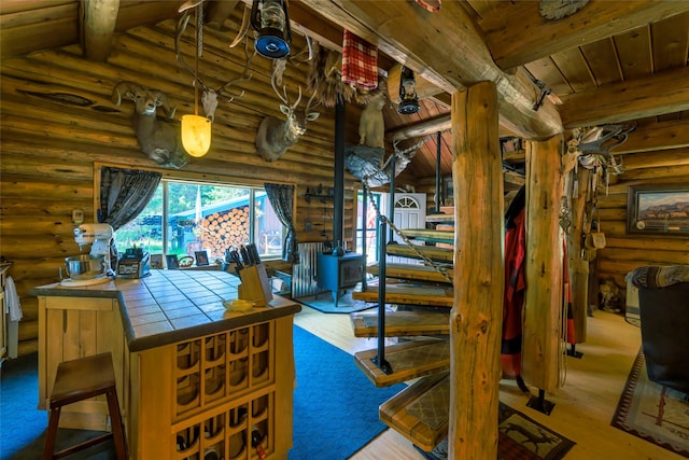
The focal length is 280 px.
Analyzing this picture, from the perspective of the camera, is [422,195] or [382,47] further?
[422,195]

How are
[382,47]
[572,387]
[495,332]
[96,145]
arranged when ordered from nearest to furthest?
[382,47]
[495,332]
[572,387]
[96,145]

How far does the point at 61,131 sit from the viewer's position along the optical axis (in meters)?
3.17

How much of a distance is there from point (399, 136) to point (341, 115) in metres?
1.41

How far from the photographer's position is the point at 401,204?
22.8 ft

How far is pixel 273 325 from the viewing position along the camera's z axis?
5.44ft

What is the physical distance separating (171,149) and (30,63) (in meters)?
1.46

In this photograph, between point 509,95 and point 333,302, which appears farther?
point 333,302

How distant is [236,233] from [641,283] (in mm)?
5130

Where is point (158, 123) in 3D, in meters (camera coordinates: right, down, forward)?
(-2.40, -1.38, 3.61)

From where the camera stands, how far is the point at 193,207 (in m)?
4.33

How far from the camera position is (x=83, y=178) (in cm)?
331

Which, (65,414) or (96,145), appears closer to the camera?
(65,414)

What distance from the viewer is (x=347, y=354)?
3.26 metres

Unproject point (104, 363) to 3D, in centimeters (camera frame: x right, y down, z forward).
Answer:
(-146, 81, 170)

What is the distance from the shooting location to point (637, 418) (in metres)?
2.25

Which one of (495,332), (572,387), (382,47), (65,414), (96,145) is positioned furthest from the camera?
(96,145)

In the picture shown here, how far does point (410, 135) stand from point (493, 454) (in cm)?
537

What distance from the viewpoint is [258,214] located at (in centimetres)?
502

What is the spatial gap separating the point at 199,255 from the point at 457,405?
392 cm

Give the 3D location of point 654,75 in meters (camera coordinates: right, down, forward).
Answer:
(2.45, -1.22, 2.21)

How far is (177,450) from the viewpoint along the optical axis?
4.44ft

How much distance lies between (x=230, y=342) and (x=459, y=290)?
129 centimetres
